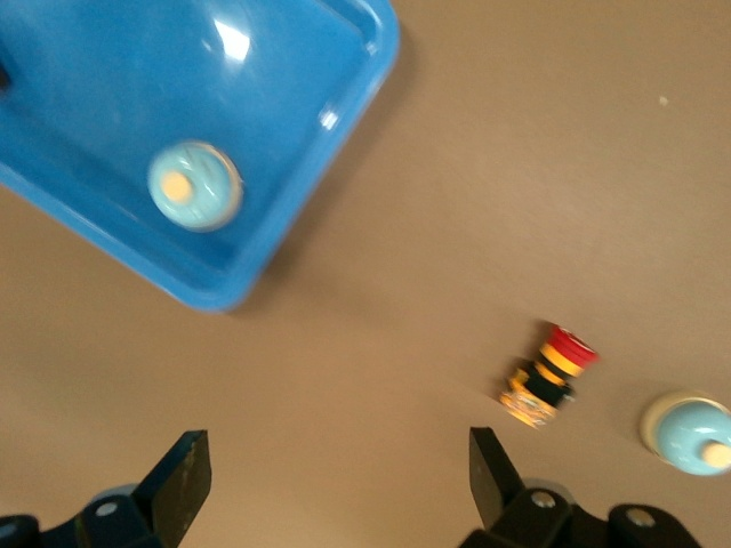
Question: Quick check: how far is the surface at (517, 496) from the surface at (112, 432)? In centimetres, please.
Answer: 41.1 cm.

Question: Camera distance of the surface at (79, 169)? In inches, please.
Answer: 13.9 in.

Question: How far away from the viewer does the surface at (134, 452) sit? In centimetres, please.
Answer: 40.6 cm.

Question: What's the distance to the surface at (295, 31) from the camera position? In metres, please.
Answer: 0.322 m.

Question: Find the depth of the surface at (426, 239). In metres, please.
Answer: 0.350 m.

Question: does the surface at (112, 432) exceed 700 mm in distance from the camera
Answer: No.

